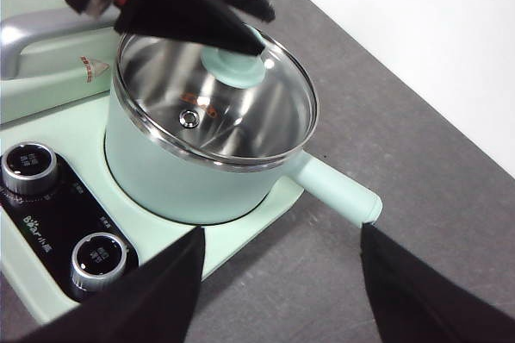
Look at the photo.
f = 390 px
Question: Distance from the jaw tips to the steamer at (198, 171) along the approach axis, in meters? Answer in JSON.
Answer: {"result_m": 0.131}

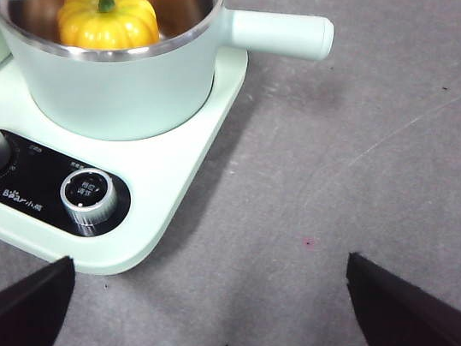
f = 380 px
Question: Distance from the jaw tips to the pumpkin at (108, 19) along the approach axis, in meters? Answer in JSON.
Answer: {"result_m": 0.207}

